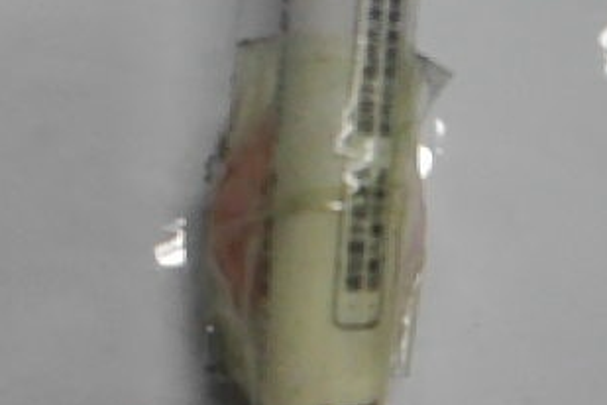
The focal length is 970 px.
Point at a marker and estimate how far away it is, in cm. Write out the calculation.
Position in the image: (342, 189)
Endpoints: (267, 265), (400, 276)
Apparent size = sqrt((400 - 267)^2 + (276 - 265)^2) = 133 px
Physical size ≈ 1.4 cm
Distance = focal length * physical size / apparent size = 970 * 1.4 / 133 = 10.2 cm
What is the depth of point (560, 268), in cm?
14.3
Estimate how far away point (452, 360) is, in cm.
13.9
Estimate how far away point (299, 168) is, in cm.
10.1
